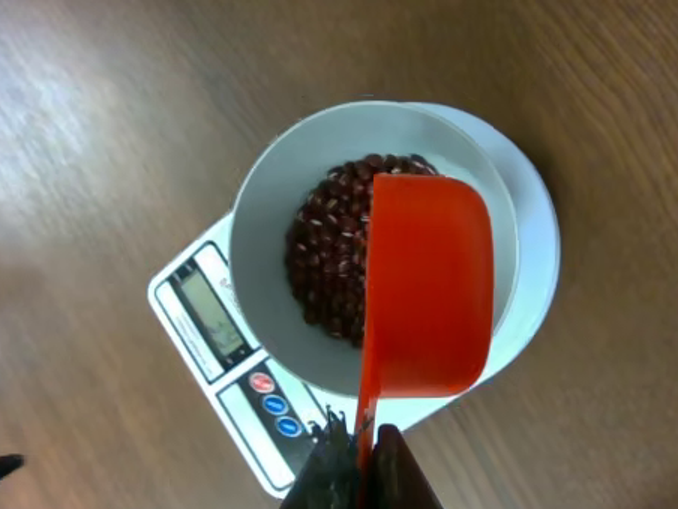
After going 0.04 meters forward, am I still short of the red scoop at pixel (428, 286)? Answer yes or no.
no
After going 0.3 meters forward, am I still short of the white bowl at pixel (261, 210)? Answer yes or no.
no
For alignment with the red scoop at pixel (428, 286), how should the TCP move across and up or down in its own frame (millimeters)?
The gripper should go 12 millimeters right and 27 millimeters up.
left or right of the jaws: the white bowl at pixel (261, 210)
Hmm, left.
